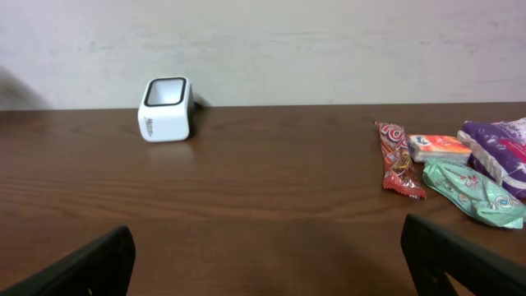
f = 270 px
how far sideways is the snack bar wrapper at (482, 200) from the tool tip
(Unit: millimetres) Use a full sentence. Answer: The side offset from the fingertips to the snack bar wrapper at (482, 200) works out to 245 millimetres right.
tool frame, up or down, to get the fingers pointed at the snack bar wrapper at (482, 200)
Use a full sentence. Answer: In gripper coordinates, the vertical direction toward the snack bar wrapper at (482, 200) is down.
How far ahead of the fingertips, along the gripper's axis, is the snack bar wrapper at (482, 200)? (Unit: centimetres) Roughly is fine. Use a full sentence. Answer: Moving straight along its axis, the tool tip reaches the level of the snack bar wrapper at (482, 200) after 17 centimetres.
